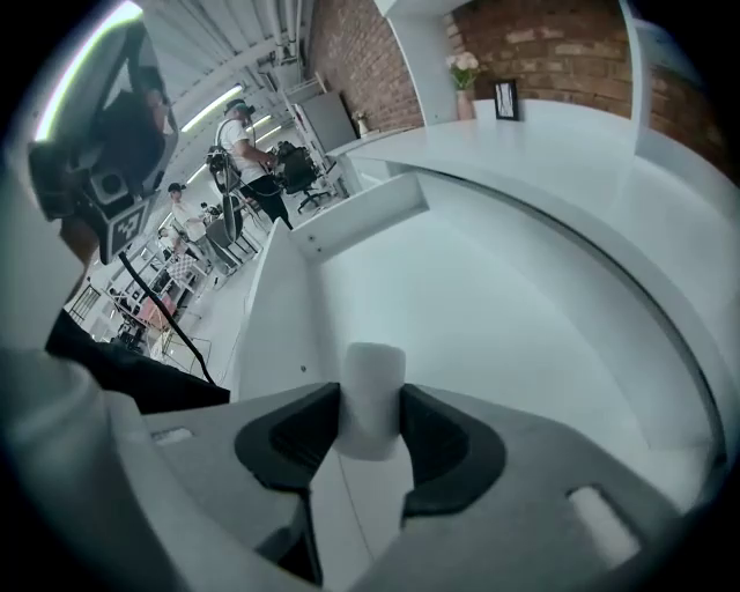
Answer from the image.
Q1. Is the surface at x=420, y=187 nearer the camera than the open white drawer at x=497, y=290 is?
A1. No.

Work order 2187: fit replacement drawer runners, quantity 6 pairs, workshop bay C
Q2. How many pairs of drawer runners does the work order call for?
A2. The work order calls for 6 pairs of drawer runners.

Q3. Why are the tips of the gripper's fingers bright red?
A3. They're not red; they're black.

Q4. Not the pixel distance, the real one: how far is the surface at x=400, y=239 from the open white drawer at x=497, y=290? Use inches.
A4. Approx. 7 inches.

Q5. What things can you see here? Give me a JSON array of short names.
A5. ["gripper fingers", "white object in the gripper", "open drawer", "white furniture top", "flowers in a vase", "picture frame", "brick wall", "people", "office chair", "ceiling lights"]

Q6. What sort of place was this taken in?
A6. A large indoor workspace

